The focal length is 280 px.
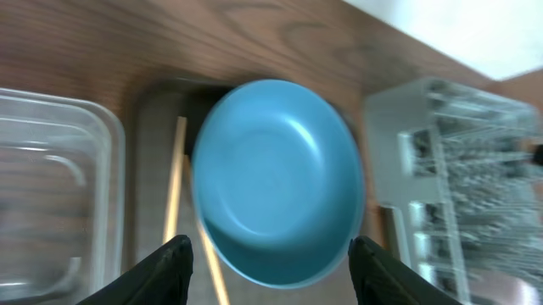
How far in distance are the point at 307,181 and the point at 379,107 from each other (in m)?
0.17

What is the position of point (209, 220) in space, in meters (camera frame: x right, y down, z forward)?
(-0.060, 0.064, 0.260)

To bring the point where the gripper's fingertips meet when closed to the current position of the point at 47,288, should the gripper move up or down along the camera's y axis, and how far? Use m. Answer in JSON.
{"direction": "down", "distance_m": 0.064}

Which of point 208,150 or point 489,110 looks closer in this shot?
point 208,150

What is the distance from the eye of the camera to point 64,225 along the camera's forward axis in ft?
0.68

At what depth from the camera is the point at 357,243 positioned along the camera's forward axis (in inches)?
3.57

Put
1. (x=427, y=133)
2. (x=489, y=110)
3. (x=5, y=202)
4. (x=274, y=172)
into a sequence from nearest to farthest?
(x=5, y=202) < (x=274, y=172) < (x=427, y=133) < (x=489, y=110)

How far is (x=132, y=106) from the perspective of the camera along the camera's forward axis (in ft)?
0.82

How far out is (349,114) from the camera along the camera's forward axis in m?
0.41

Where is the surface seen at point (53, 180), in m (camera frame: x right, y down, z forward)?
(-0.170, 0.021, 0.210)

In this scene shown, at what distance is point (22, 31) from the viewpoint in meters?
0.22

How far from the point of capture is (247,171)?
299 millimetres

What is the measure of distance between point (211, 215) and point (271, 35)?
24.4 cm

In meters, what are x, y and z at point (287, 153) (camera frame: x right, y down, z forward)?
(0.016, 0.001, 0.331)

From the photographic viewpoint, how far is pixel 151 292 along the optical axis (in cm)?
6.3

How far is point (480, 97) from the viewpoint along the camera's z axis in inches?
19.52

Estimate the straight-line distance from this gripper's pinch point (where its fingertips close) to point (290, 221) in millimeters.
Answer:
229

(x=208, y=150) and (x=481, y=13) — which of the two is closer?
(x=208, y=150)

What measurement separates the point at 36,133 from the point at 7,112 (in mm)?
23

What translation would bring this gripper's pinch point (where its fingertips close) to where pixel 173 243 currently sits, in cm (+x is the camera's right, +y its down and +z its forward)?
(-3.0, -0.6, -1.0)

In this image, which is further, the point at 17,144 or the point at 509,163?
the point at 509,163

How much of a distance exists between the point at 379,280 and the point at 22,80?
278 millimetres

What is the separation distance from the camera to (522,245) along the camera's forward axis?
606 millimetres

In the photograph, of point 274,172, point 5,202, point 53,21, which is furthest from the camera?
point 274,172

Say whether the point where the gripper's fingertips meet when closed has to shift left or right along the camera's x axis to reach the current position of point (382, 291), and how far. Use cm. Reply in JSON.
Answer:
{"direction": "right", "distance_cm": 2.9}

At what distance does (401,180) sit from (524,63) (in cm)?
68.1

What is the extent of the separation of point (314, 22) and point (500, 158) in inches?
22.49
